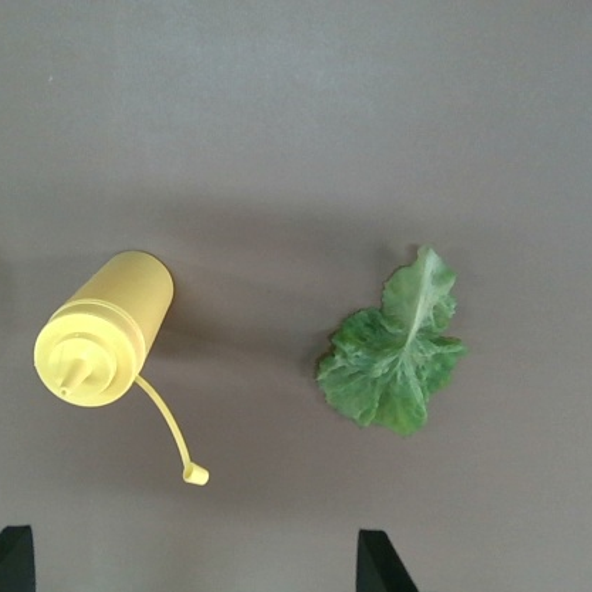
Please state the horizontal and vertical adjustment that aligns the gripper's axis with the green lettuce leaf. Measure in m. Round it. right by 0.15 m, up by 0.02 m
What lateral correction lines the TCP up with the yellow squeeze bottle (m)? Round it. left by 0.07 m
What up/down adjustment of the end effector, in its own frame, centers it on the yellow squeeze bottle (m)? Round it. up by 0.05 m
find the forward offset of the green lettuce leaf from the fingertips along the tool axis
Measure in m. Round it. approximately 0.31 m
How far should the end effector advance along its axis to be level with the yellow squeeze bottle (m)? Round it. approximately 0.16 m
